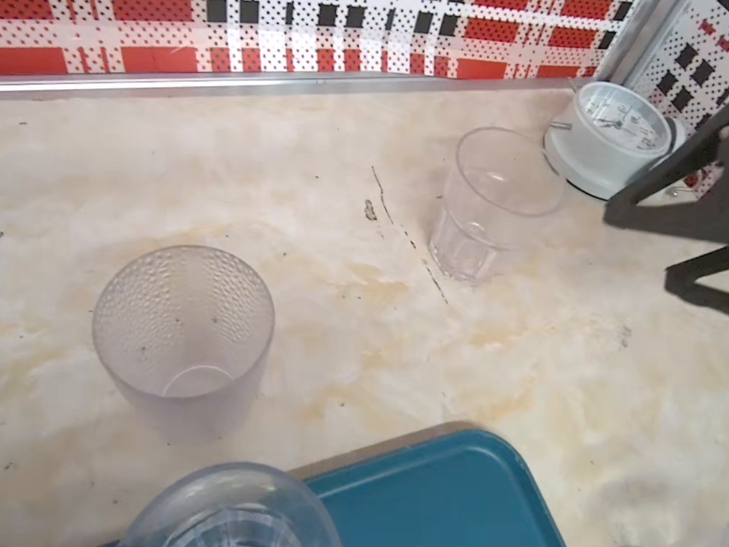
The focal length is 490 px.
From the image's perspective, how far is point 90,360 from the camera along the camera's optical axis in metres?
0.304

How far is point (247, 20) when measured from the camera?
1.638 ft

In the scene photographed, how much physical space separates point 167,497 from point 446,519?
0.551ft

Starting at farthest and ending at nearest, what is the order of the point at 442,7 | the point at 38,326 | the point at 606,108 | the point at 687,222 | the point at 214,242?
the point at 442,7, the point at 606,108, the point at 214,242, the point at 38,326, the point at 687,222

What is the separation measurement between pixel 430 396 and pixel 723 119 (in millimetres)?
219

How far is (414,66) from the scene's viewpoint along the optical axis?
22.84 inches

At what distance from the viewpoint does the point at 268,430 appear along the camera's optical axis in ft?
0.991

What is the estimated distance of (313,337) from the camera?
345 mm

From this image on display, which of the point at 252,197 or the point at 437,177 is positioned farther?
the point at 437,177

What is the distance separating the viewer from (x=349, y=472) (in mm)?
288

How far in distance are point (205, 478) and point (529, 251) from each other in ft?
1.090

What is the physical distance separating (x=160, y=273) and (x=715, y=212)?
249mm

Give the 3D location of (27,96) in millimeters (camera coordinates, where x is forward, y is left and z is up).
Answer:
(421, 278, 136)

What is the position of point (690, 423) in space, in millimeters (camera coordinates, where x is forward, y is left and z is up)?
(369, -253, -109)

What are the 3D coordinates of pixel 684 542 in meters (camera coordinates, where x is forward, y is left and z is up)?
(0.315, -0.214, -0.169)

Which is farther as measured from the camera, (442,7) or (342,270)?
(442,7)

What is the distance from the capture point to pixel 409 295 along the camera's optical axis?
0.381 metres

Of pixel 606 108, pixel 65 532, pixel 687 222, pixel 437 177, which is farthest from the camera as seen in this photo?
pixel 606 108

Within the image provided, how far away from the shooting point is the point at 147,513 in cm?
18.9

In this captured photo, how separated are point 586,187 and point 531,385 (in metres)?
0.233

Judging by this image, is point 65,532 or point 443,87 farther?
point 443,87

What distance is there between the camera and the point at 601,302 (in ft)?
1.383

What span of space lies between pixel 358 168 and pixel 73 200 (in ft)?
0.744
